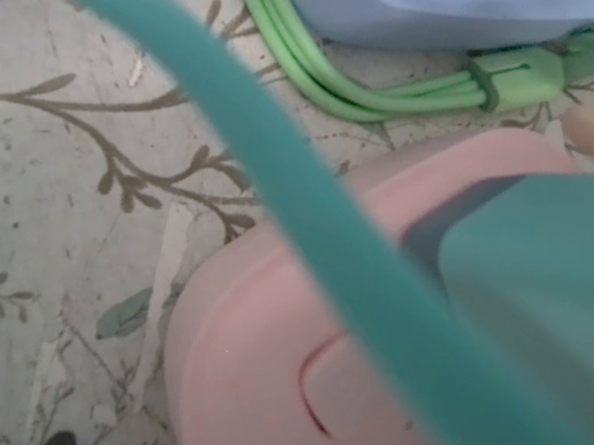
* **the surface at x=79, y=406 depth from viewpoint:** 10.9cm
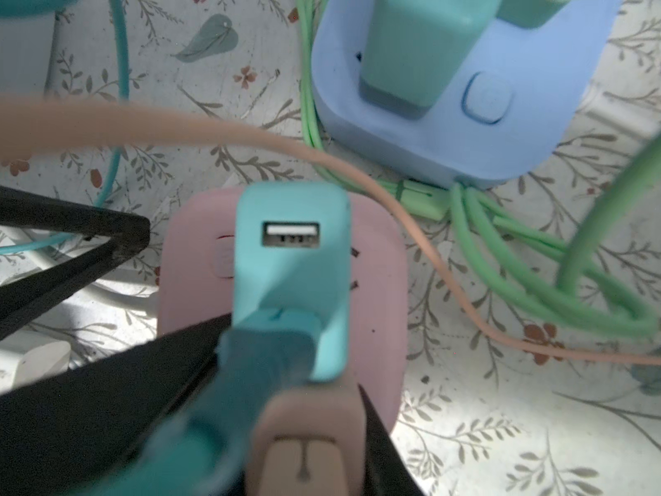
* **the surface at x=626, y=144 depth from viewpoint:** 13.4cm
